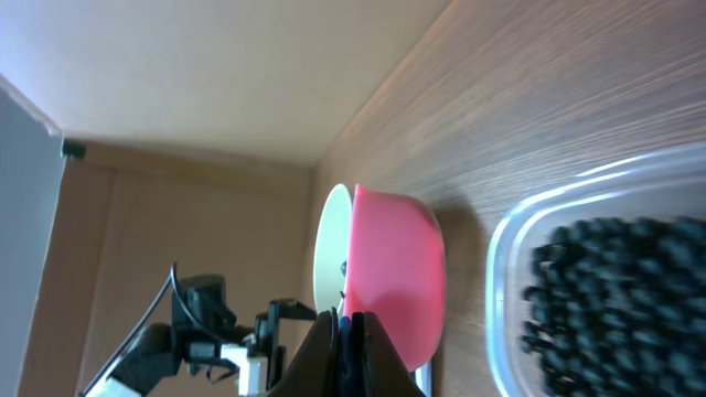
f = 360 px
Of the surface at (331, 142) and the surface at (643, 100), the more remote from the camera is the surface at (331, 142).
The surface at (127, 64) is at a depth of 65.5 cm.
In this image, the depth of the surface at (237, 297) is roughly 108.8 cm.
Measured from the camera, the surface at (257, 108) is 79.8 cm away.
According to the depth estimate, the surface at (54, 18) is 54.6 cm from the camera.
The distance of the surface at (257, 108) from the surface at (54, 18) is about 36.3 cm.
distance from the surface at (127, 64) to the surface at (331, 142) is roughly 49.3 cm
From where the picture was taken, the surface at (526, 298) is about 19.2 cm away.
